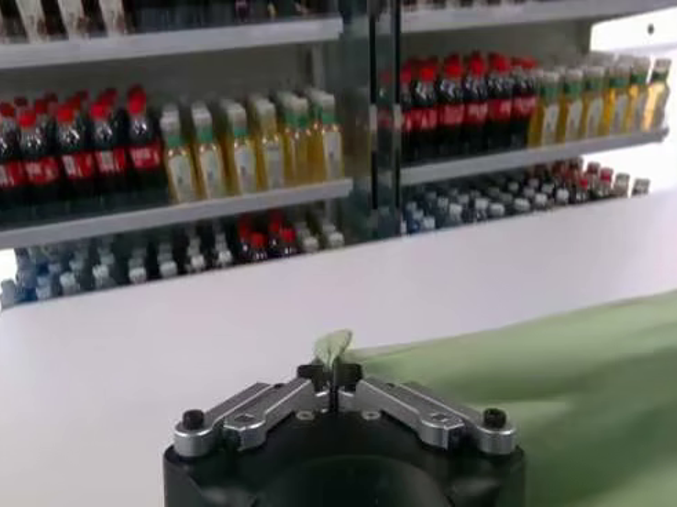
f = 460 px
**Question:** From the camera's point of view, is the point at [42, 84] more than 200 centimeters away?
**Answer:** No.

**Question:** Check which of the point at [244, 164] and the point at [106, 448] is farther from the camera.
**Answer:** point at [244, 164]

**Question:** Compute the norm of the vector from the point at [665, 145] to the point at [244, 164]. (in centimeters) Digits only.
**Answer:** 194.4

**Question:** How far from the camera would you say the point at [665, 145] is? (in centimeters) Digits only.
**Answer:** 208.1

